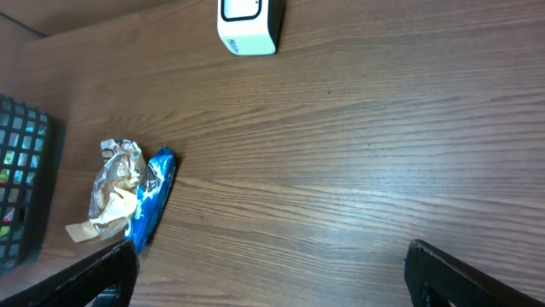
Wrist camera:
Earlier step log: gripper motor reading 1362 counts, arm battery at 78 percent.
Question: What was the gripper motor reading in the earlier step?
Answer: The gripper motor reading was 1362 counts.

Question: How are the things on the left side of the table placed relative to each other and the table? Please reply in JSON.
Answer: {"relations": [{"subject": "crumpled shiny wrapper", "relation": "on", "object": "wooden table"}, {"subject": "crumpled shiny wrapper", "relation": "next to", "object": "dark basket"}]}

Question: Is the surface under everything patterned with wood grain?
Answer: Yes, the surface shows a clear wood grain.

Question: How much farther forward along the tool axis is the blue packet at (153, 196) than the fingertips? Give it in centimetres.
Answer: Roughly 31.1 cm.

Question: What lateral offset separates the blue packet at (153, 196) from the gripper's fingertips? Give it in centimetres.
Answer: 19.5 cm to the left.

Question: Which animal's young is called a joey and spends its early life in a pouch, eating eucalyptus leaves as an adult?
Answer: That animal is the koala.

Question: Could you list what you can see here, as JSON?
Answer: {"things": ["wooden table", "dark basket with holes", "crumpled silver and blue wrapper", "white box-shaped object with a dark panel", "two dark gripper fingers"]}

